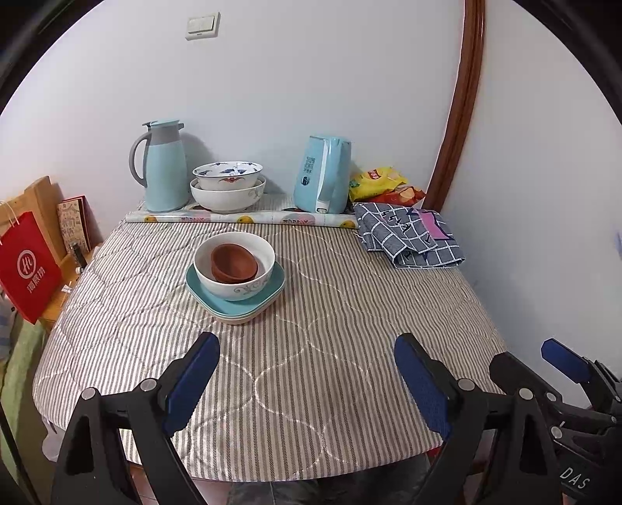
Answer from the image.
Between the teal kettle @ x=322, y=179 and the white patterned bowl @ x=237, y=285, the distance is 0.357 m.
Between the striped table @ x=350, y=310 and the small brown bowl @ x=234, y=262, the distance is 0.204 m.
Between the point at x=346, y=406 and the folded checked cloth @ x=408, y=232, the distance is 0.437 m.
Between the teal thermos jug @ x=161, y=166 and the point at x=401, y=356, the distance is 0.620 m.
Between the point at x=307, y=72 and the point at x=218, y=294, the distance is 0.604 m.
Between the point at x=230, y=283 and the point at x=163, y=326, the distance is 0.130 m.
